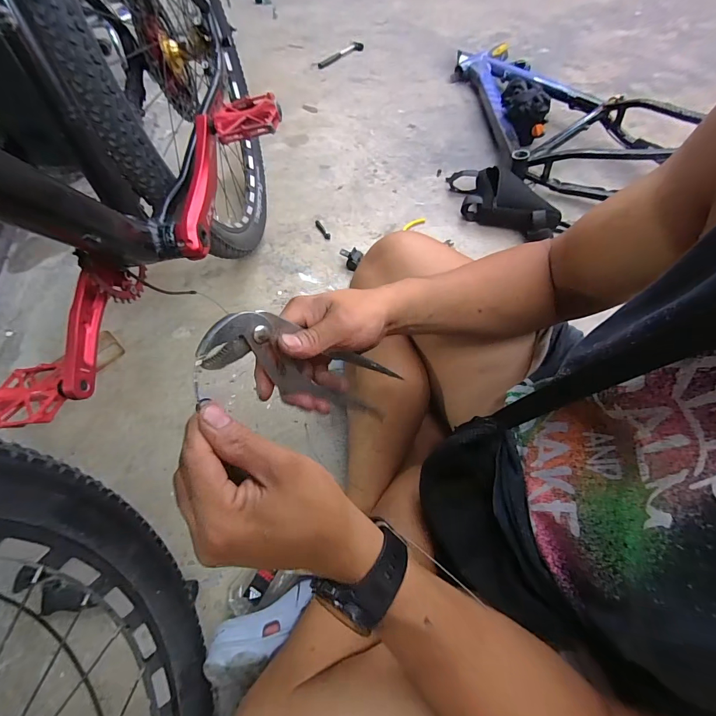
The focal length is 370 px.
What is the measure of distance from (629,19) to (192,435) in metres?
2.62

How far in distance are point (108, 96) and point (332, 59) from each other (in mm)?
1456

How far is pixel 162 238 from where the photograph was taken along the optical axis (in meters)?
0.46

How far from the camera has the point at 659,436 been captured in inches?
11.08

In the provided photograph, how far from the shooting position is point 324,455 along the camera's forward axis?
62.8cm

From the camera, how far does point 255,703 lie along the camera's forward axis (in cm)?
29.9

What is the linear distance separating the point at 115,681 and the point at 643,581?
63.2cm

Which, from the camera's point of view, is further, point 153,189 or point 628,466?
point 153,189

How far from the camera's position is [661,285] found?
274mm

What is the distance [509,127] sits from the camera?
3.617ft

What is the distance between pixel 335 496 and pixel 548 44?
213.7 centimetres

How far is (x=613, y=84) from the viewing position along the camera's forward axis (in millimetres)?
1371

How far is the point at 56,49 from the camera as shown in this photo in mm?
382

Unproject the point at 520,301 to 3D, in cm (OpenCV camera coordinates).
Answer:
(18.3, -6.4, 41.5)

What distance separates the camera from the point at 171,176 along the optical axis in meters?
0.51

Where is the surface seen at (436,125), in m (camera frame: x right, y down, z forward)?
(0.260, -0.770, 1.218)

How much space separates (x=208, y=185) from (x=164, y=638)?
1.731ft

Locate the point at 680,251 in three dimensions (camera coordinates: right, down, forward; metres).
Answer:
(0.267, -0.088, 0.304)

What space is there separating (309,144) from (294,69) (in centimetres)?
57.4

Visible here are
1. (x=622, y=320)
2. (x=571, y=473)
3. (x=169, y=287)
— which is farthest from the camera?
(x=169, y=287)

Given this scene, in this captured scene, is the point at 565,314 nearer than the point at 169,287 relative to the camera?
Yes

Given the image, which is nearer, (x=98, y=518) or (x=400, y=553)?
(x=400, y=553)

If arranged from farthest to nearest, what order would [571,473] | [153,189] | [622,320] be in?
[153,189], [571,473], [622,320]
